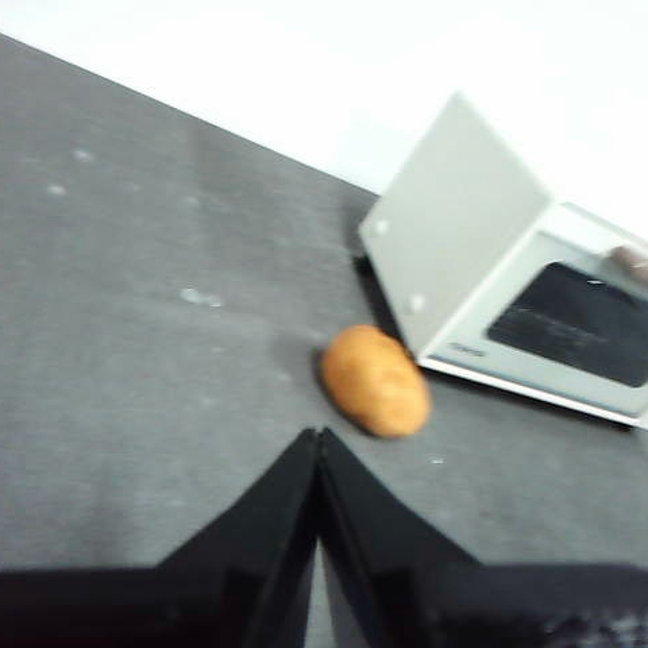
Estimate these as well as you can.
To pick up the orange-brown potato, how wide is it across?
6.7 cm
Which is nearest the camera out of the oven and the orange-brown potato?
The orange-brown potato
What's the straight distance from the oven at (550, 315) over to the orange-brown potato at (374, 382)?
17.6 cm
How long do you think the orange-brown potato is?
9.4 cm
